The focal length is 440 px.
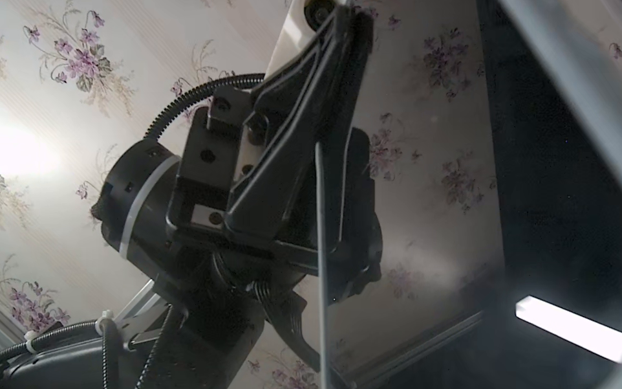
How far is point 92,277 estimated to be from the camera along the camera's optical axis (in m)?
0.691

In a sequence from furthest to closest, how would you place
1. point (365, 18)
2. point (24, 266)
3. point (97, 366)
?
1. point (24, 266)
2. point (97, 366)
3. point (365, 18)

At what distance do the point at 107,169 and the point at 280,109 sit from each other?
591 millimetres

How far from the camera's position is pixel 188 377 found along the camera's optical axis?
28.4 centimetres

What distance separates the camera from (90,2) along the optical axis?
0.689 m

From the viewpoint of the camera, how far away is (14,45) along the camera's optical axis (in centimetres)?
68.4

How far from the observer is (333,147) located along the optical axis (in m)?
0.153

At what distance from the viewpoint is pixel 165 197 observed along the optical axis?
0.261 m

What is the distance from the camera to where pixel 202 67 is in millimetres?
697

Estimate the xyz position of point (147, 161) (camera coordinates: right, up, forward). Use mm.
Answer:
(-99, 17, 270)

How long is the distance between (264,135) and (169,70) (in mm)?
561

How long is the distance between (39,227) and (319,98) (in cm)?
69.1

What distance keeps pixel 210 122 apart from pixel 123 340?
0.206 meters

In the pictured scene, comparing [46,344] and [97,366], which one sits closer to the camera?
[97,366]

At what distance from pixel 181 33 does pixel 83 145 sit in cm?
21.9

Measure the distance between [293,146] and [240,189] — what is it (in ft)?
0.105

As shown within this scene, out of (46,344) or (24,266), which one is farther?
(24,266)

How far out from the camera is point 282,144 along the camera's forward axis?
0.522 ft

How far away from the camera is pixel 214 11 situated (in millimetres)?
696

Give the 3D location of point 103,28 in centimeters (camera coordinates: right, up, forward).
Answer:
(-30.8, 22.5, 69.1)

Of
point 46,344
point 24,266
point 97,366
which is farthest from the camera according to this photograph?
point 24,266

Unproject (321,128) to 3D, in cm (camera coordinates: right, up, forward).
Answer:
(0.4, 2.0, 15.4)
